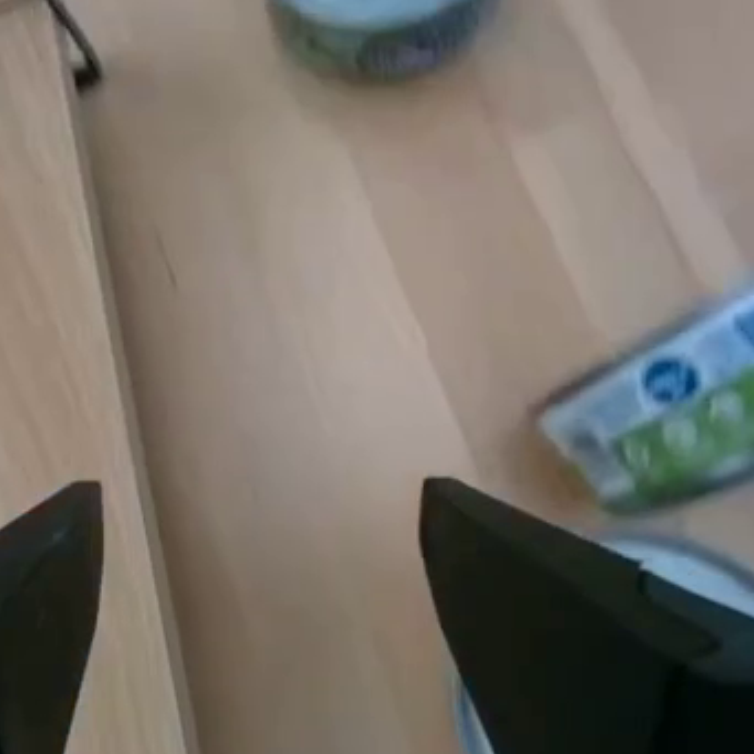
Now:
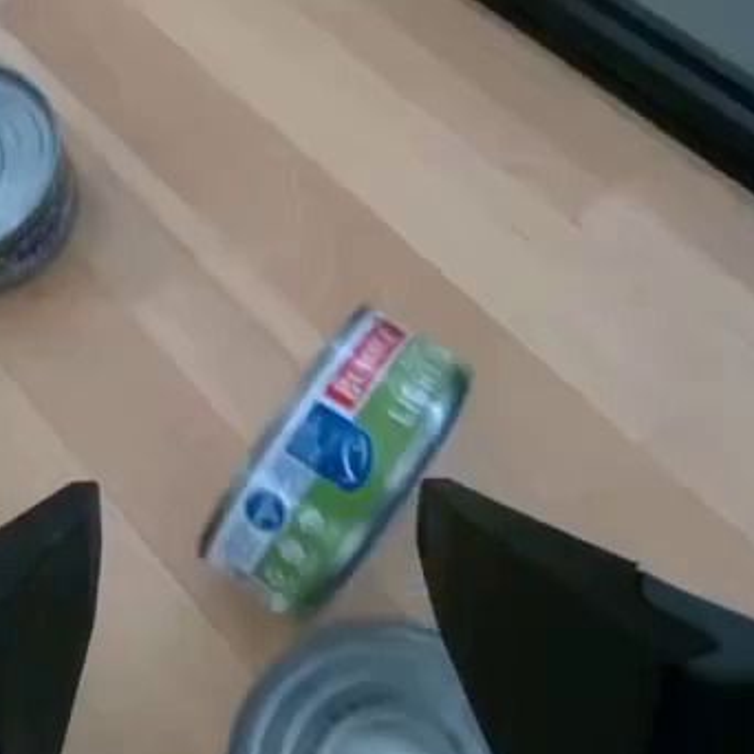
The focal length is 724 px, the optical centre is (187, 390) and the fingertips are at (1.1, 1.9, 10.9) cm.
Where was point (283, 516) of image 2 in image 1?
[691, 394]
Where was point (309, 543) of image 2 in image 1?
[710, 433]
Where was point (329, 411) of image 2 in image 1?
out of view
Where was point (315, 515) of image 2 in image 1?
[736, 405]
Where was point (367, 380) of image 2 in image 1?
out of view
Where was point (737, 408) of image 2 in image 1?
out of view
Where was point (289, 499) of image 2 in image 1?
[710, 377]
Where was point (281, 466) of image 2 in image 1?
[717, 340]
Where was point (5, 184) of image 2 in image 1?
out of view
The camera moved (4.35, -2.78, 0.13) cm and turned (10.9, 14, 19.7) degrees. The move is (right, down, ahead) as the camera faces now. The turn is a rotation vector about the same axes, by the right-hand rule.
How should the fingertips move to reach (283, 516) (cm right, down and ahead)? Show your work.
Match in image 1: (691, 394)
Lens distortion: small
With the camera's turn undone = (691, 394) rotated by (-10.9, -14, -19.7) degrees = (463, 399)
Shift in x = 463 − 283 = 180 px
Pixels from centre = 463 − 187 = 276 px
Depth = (focal length × move right − pixels from centre × move ahead) / shift = (724 × 4.35 − 276 × 0.13) / 180 = (3149.4 − 35.88) / 180 = 3113.52 / 180 = 17.3 cm
Right of the camera = (x − centre x) × depth / focal length = (283 − 187) × 17.3 / 724 = 2.3 cm
Down from the camera = (y − centre y) × depth / focal length = (516 − 390) × 17.3 / 724 = 3.0 cm
From the fingertips = (right, down, depth) − fingertips = (2.3, 3.0, 17.3) − (1.1, 1.9, 10.9) = (1.2, 1.1, 6.4) cm
Between the fingers? no
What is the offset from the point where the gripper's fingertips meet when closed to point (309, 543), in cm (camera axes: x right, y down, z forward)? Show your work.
Match in image 1: (710, 433)
Lens distortion: small
With the camera's turn undone = (710, 433) rotated by (-10.9, -14, -19.7) degrees = (490, 426)
Shift in x = 490 − 309 = 181 px
Pixels from centre = 490 − 187 = 303 px
Depth = (focal length × move right − pixels from centre × move ahead) / shift = (724 × 4.35 − 303 × 0.13) / 181 = (3149.4 − 39.39) / 181 = 3110.01 / 181 = 17.2 cm
Right of the camera = (x − centre x) × depth / focal length = (309 − 187) × 17.2 / 724 = 2.9 cm
Down from the camera = (y − centre y) × depth / focal length = (543 − 390) × 17.2 / 724 = 3.6 cm
From the fingertips = (right, down, depth) − fingertips = (2.9, 3.6, 17.2) − (1.1, 1.9, 10.9) = (1.8, 1.7, 6.3) cm
Between the fingers? no
